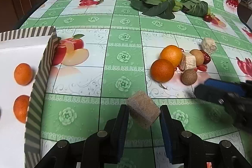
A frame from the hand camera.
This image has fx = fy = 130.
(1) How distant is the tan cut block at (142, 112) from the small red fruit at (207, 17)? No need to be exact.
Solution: 36 cm
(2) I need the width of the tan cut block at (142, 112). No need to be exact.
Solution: 3 cm
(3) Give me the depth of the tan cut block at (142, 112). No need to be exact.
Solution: 11 cm
